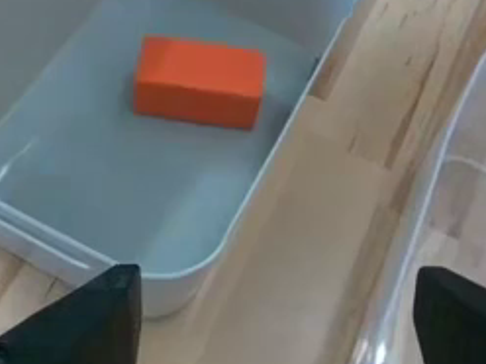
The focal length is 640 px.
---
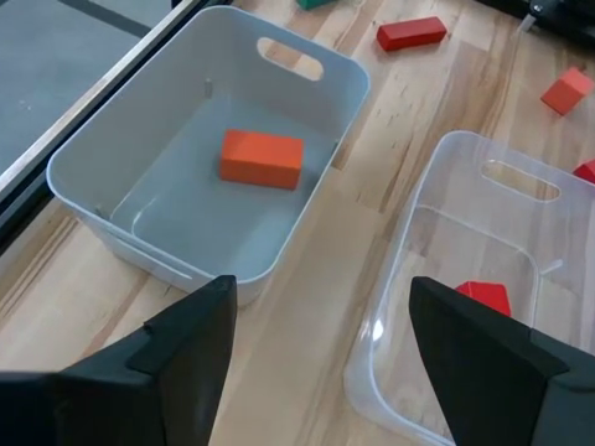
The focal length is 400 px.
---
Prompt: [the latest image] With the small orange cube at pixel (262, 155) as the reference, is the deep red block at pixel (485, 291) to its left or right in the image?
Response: right

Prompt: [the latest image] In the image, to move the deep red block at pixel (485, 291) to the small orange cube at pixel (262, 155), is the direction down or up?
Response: up

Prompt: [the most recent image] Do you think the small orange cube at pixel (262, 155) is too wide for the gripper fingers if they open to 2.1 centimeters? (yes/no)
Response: yes

